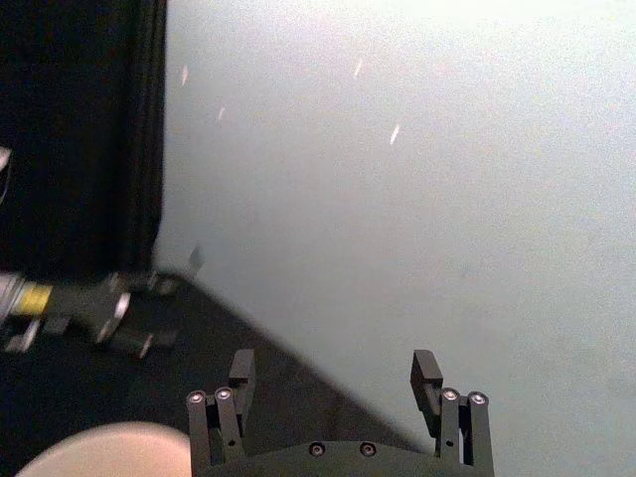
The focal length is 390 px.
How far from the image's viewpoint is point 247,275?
29.10 inches

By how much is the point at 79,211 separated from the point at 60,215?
0.040 m

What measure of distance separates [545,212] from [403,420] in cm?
30.5

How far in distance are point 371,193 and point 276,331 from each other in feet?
1.011

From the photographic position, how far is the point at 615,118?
0.326 m

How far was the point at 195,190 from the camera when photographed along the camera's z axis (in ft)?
2.882

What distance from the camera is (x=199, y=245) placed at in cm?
87.8

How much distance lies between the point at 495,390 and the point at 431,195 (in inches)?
8.76

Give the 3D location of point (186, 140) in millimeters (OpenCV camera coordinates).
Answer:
(-299, -227, 901)

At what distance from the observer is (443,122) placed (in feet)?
1.446

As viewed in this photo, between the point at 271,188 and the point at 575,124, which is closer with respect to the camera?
the point at 575,124

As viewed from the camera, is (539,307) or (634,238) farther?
(539,307)

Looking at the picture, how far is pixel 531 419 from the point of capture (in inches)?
15.13

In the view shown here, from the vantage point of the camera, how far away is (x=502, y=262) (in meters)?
0.400

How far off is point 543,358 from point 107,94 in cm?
100.4

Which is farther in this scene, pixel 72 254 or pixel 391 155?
pixel 72 254

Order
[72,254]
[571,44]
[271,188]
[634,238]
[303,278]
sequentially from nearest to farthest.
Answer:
1. [634,238]
2. [571,44]
3. [303,278]
4. [271,188]
5. [72,254]

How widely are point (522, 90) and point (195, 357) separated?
53.8cm

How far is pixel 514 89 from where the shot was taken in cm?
38.4

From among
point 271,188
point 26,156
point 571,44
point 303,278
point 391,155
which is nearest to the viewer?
point 571,44

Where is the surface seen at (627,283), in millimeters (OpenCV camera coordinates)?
(261, 38, 324)

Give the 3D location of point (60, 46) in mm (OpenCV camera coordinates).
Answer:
(-552, -416, 837)

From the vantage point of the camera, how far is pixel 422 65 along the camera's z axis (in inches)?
17.99
